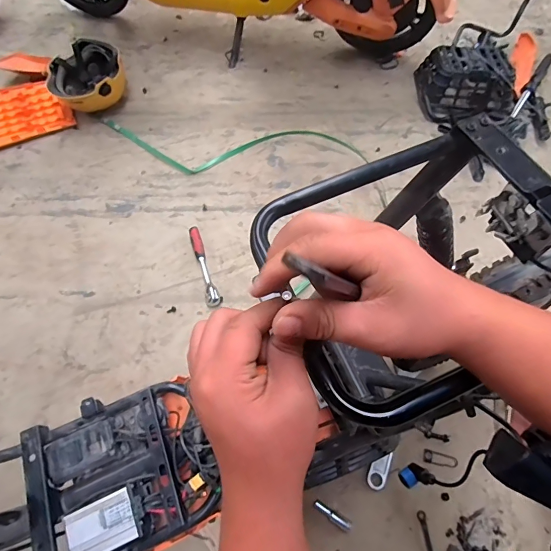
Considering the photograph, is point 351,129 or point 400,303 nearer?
point 400,303

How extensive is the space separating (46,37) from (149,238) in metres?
1.147

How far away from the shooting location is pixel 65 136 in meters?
1.270

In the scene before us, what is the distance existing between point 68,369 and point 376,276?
90.5 cm

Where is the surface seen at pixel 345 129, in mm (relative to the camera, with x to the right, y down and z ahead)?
(238, -498, 1309)

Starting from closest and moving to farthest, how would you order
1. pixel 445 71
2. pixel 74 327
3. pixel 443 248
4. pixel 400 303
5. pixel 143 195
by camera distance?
pixel 400 303, pixel 443 248, pixel 74 327, pixel 143 195, pixel 445 71

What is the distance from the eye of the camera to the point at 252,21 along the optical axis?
5.151ft

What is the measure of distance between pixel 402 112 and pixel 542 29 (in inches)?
31.39

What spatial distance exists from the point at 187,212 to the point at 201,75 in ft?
2.080

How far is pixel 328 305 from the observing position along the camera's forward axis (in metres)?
0.223

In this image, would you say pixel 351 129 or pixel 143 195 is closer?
pixel 143 195

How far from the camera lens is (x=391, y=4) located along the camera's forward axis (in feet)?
3.898

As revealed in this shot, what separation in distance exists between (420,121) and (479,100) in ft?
0.621

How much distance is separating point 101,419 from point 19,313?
538 mm

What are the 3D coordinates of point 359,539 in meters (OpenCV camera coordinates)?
(0.162, 0.511, 0.741)

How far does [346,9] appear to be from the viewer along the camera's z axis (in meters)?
1.255

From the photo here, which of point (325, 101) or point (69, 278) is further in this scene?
point (325, 101)

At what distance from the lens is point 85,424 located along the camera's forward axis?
602 mm

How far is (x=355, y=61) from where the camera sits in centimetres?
148.5

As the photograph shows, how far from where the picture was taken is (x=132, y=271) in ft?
3.407

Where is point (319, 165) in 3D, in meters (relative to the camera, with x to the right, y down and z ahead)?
(0.142, -0.352, 1.219)

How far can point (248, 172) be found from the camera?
1.205 m

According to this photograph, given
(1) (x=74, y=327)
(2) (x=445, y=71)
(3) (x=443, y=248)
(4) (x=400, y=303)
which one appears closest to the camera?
(4) (x=400, y=303)
